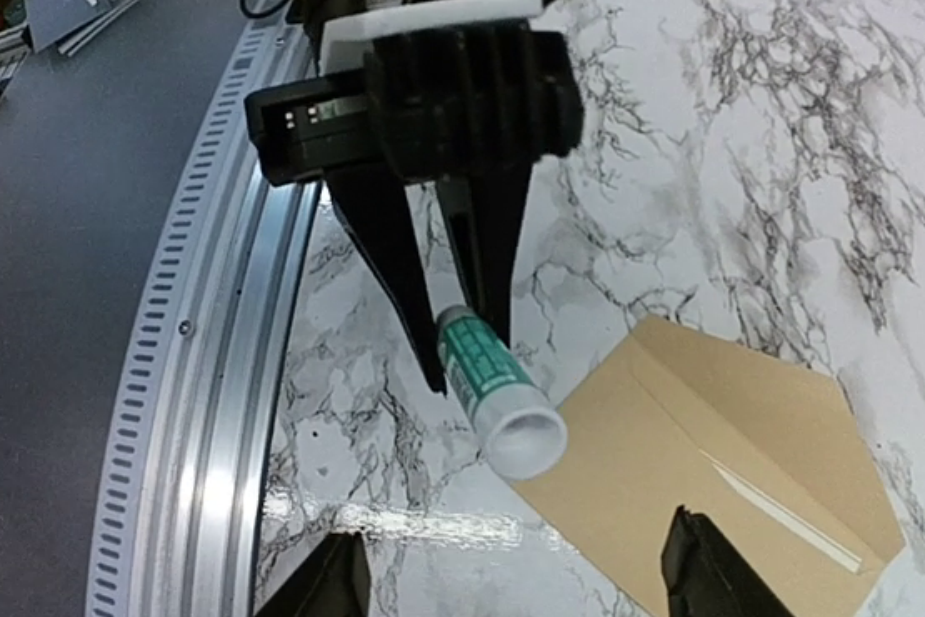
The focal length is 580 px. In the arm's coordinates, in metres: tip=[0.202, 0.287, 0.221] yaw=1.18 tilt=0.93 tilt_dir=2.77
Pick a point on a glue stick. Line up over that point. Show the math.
Glue stick: at (522, 432)
Where the gripper would land: (513, 551)
Gap right in the picture ≈ 0.004 m
Gap up in the picture ≈ 0.029 m
Picture right, in the arm's axes = (cos(yaw), sin(yaw)) = (cos(1.18), sin(1.18)) = (0.381, 0.925)
Picture up, in the arm's axes = (-sin(yaw), cos(yaw)) = (-0.925, 0.381)
Move = gap right · picture right + gap up · picture up = 0.004 · (0.381, 0.925) + 0.029 · (-0.925, 0.381) = (-0.025, 0.015) m
Goal = tip + move = (0.202, 0.287) + (-0.025, 0.015) = (0.177, 0.302) m
Distance to move = √((-0.025)² + 0.015²) = 0.029 m
Lined up to begin with (within 0.02 m)? 0.029 ≥ 0.02, so no
